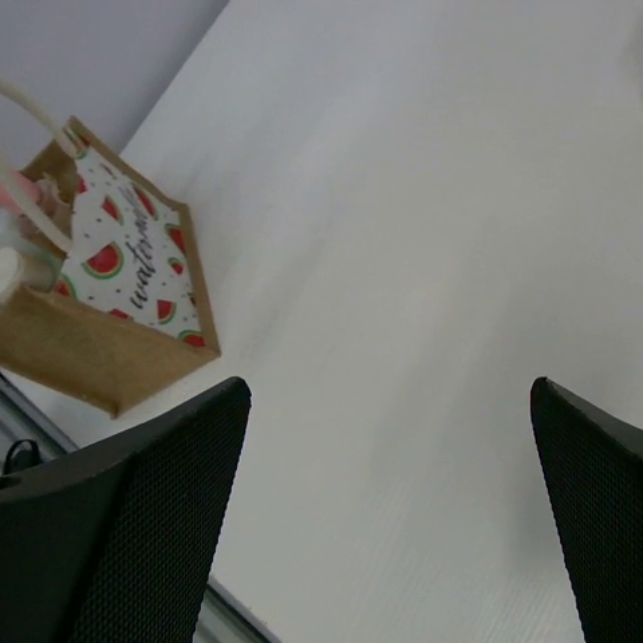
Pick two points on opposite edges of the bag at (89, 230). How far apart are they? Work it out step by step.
True span ~ 26.4 cm
Edges: (89, 130), (89, 402)
Span in pixels = 402 - 130 = 272 px
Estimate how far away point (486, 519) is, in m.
0.362
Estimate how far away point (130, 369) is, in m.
0.480
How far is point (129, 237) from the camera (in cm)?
47.5
